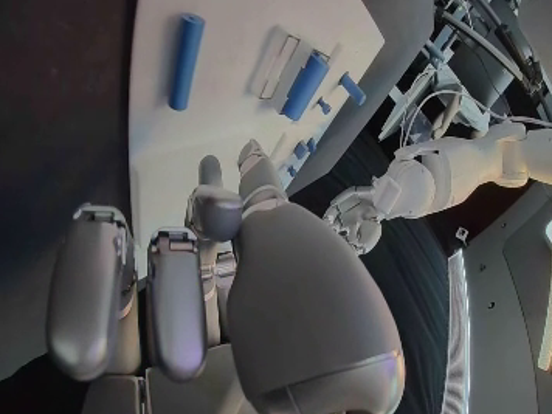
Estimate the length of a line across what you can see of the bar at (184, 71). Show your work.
Real size ≈ 5.1 cm
Edges: (178, 111), (193, 14)
Size in pixels = √((193 − 178)² + (111 − 14)²) = 98 px
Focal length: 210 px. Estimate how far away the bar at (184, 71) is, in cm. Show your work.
Depth = focal length × real size ÷ size in pixels = 210 × 5.1 ÷ 98 = 10.9 cm
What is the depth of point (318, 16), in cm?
15.7
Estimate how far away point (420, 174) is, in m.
0.30
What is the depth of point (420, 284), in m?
1.49
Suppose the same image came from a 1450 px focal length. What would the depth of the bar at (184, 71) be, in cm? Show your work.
Depth = focal length × real size ÷ size in pixels = 1450 × 5.1 ÷ 98 = 75.5 cm
